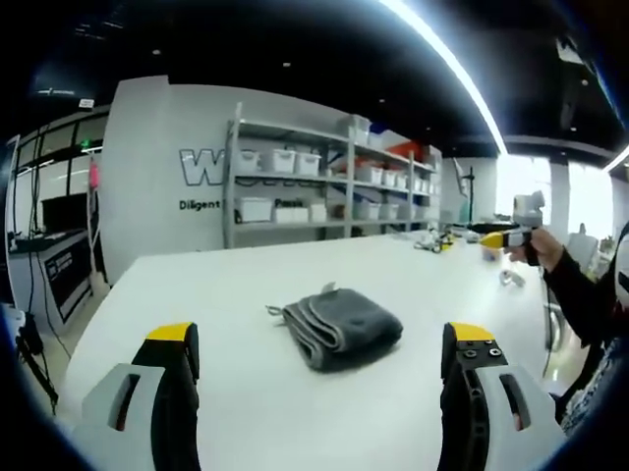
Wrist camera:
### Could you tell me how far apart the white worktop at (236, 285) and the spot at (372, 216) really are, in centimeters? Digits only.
300.0

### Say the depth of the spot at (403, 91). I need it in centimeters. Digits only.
250.3

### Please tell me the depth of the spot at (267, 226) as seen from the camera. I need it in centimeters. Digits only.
232.5

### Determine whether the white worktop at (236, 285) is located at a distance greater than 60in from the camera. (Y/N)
N

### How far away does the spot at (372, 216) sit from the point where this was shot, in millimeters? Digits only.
3330

